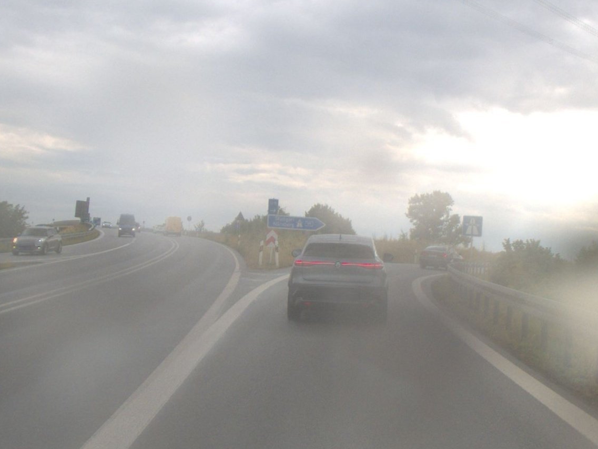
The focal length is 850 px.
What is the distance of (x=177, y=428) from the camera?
649 cm

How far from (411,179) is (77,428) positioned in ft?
100

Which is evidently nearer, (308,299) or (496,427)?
(496,427)

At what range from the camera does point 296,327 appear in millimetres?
13715

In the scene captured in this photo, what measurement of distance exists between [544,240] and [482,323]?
21.1 metres

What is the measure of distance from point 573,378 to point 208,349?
455 centimetres

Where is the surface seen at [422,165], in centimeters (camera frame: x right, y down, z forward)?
(529, -244, 3637)

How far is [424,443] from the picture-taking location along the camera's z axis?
6.20 metres

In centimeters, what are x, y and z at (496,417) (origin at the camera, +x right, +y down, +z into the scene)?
(169, 157, 718)

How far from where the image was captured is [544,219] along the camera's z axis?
35.3 meters

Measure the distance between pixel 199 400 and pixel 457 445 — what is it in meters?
2.49

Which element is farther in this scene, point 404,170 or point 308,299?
point 404,170

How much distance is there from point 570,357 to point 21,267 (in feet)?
81.9

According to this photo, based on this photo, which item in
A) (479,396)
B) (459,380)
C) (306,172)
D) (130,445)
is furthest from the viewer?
(306,172)

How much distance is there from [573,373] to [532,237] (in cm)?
2913

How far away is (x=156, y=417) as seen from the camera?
6926mm

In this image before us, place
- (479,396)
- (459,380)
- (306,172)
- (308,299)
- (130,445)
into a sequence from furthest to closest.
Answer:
1. (306,172)
2. (308,299)
3. (459,380)
4. (479,396)
5. (130,445)

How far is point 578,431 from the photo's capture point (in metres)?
6.80

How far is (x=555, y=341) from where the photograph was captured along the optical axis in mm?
12308

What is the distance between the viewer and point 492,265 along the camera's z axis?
1497 inches

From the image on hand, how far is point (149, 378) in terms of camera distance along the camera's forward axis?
8.47m

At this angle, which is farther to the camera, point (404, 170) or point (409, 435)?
point (404, 170)

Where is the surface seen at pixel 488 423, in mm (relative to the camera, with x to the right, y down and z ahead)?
(1569, 1567, 6950)
